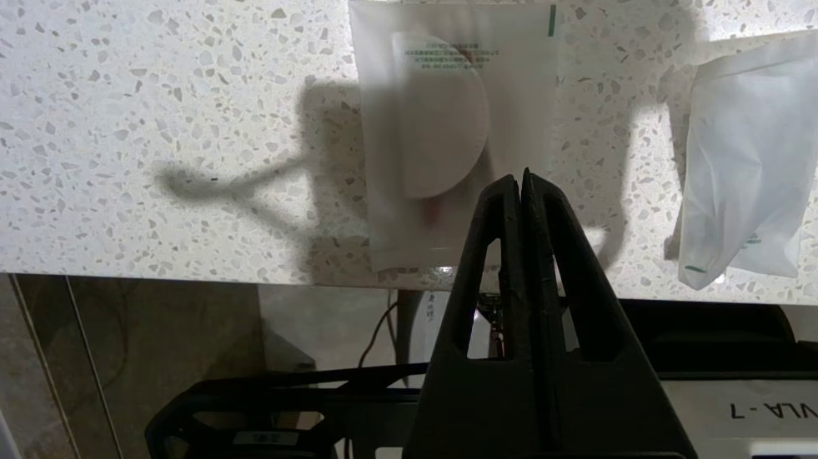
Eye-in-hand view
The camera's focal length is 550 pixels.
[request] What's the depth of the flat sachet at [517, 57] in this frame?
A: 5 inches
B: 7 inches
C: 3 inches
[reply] B
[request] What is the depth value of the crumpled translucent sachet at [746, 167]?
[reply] 7 inches
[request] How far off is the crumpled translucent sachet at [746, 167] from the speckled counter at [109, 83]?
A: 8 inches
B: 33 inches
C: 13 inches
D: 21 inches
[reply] A
